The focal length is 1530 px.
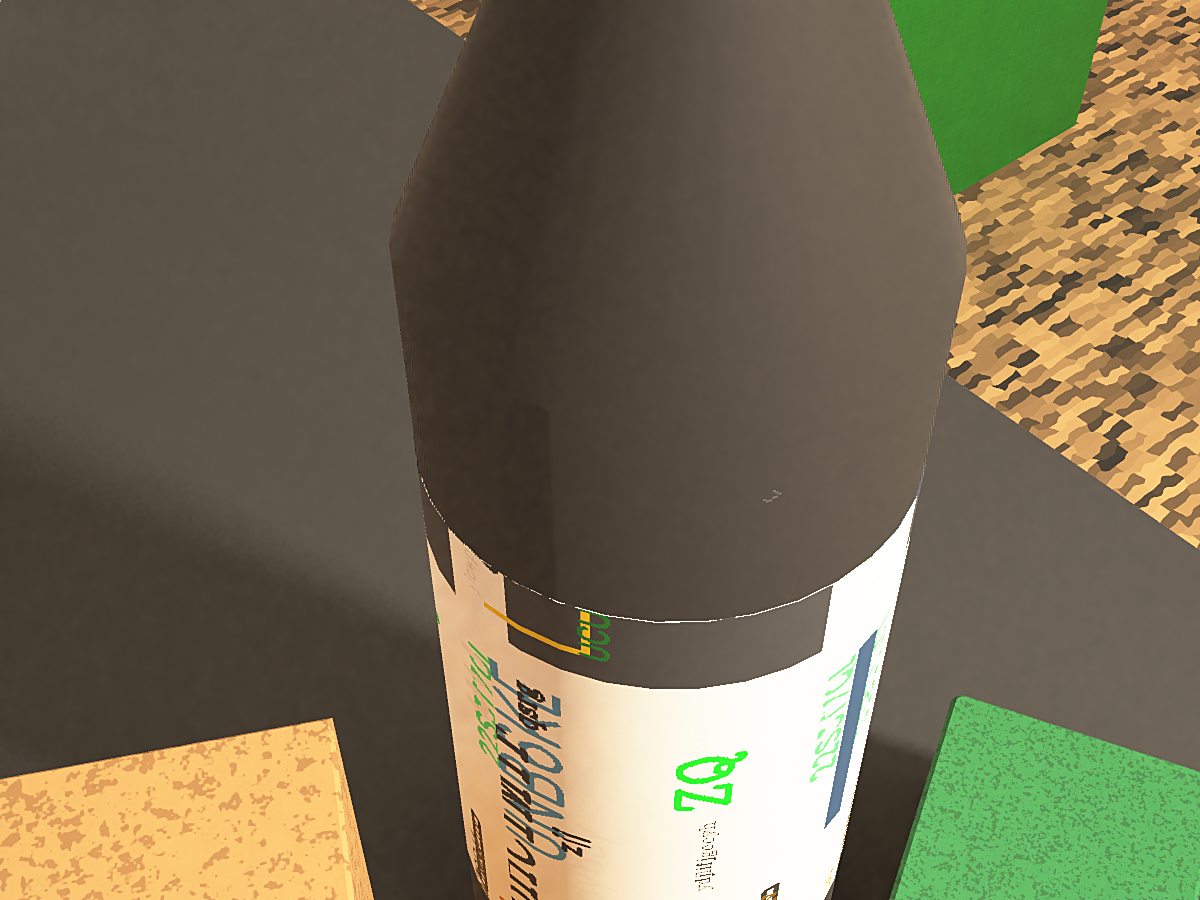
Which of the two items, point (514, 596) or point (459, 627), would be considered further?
point (459, 627)

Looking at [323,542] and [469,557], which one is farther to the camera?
[323,542]

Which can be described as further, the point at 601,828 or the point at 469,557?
the point at 601,828

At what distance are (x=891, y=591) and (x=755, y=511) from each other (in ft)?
0.162

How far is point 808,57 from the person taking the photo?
0.164 meters

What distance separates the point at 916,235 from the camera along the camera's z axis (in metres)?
0.182

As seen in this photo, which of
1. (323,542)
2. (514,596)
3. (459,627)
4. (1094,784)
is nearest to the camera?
(514,596)

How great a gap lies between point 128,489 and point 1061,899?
264 mm

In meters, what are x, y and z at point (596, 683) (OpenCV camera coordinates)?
(0.000, 0.033, 0.215)

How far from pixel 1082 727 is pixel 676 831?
0.538 ft

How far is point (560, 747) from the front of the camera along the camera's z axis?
23.0cm

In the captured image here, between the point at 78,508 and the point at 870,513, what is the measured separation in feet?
0.921

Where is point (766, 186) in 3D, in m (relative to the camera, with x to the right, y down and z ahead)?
(0.018, -0.029, 0.167)

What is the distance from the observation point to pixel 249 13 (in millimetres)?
598

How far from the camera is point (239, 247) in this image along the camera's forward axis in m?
0.497

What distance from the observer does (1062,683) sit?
377 millimetres

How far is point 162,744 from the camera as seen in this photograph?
1.200 feet

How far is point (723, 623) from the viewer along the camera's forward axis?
20.3 cm

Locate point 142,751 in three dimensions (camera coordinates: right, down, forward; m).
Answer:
(-0.109, 0.072, 0.364)

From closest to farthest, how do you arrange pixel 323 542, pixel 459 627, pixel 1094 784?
pixel 459 627 < pixel 1094 784 < pixel 323 542

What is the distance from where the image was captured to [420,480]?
0.222 meters

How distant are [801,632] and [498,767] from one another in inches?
2.50

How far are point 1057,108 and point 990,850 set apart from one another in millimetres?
1583
